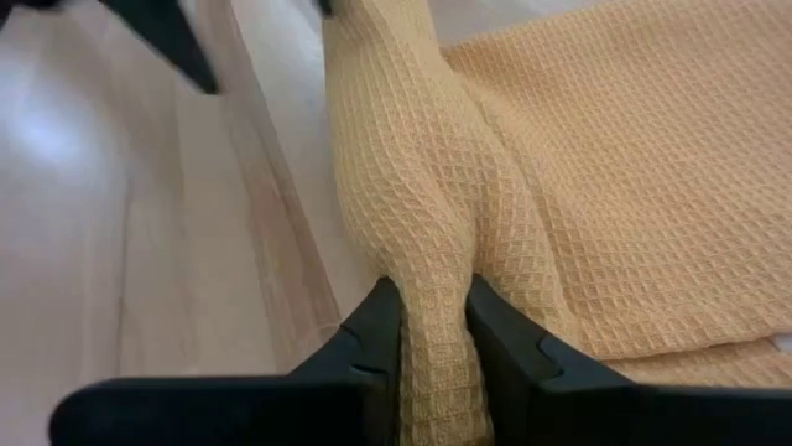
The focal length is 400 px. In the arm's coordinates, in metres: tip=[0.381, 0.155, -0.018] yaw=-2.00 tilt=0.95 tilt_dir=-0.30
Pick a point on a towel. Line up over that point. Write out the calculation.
Towel: at (433, 265)
Where the gripper would land: (436, 294)
Offset right in the picture ~ 0.001 m
Offset up in the picture ~ -0.003 m
Picture right, in the arm's axes = (cos(yaw), sin(yaw)) = (cos(-2.00), sin(-2.00)) = (-0.416, -0.909)
Picture up, in the arm's axes = (-sin(yaw), cos(yaw)) = (0.909, -0.416)
Move = offset right * picture right + offset up * picture up = 0.001 * (-0.416, -0.909) + (-0.003) * (0.909, -0.416) = (-0.003, 0.000) m
New position = tip + move = (0.381, 0.155) + (-0.003, 0.000) = (0.378, 0.155) m
Distance to move = sqrt((-0.003)**2 + 0.000**2) = 0.003 m
Lined up before the move (within 0.02 m)? 0.003 < 0.02, so yes
